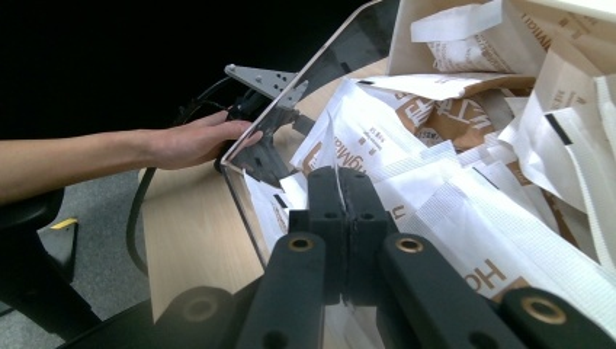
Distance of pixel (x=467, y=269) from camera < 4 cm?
No

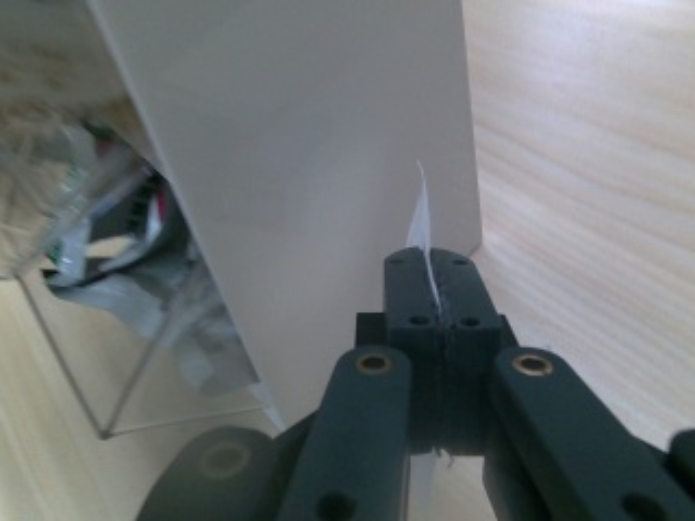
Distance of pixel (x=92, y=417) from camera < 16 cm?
No

